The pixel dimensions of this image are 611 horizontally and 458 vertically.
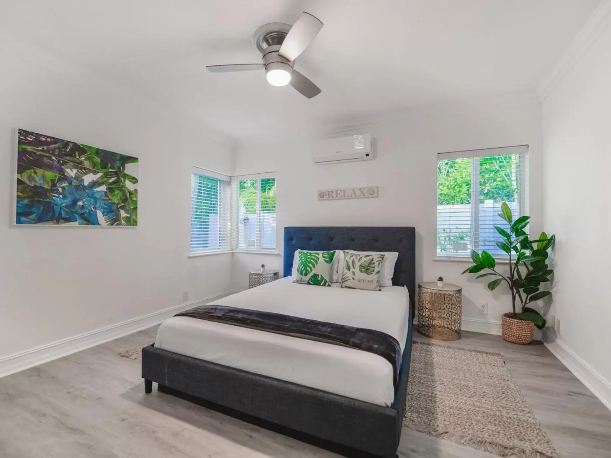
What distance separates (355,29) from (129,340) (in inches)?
135

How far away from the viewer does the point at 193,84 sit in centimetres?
280

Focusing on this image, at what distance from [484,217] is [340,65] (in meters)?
2.30

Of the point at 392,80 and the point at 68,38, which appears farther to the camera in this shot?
the point at 392,80

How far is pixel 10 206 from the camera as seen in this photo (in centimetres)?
213

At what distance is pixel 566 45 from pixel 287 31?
2.16 meters

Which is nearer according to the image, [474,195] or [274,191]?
[474,195]

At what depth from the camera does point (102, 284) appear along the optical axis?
2760mm

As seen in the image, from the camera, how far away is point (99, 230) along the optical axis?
8.95 feet

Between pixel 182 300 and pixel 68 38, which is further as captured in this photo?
pixel 182 300

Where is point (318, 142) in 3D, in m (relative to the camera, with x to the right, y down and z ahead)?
(0.17, -1.16, 3.85)

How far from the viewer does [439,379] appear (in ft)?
7.31

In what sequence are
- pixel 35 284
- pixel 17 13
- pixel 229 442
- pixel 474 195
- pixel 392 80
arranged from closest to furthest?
pixel 229 442 < pixel 17 13 < pixel 35 284 < pixel 392 80 < pixel 474 195

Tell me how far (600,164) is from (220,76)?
10.1ft

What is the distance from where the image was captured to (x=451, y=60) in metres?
2.47

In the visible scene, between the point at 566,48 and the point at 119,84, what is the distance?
3937 millimetres

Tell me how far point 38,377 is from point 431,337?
3.49 metres

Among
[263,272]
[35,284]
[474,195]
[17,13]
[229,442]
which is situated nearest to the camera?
[229,442]

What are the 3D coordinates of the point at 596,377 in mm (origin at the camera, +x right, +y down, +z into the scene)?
(2040, 1046, 2103)

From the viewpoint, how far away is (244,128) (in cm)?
406

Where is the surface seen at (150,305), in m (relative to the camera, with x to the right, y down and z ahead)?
(-1.83, 0.90, 3.27)

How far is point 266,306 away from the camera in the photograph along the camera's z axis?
7.33 ft

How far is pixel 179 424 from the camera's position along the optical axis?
166 centimetres
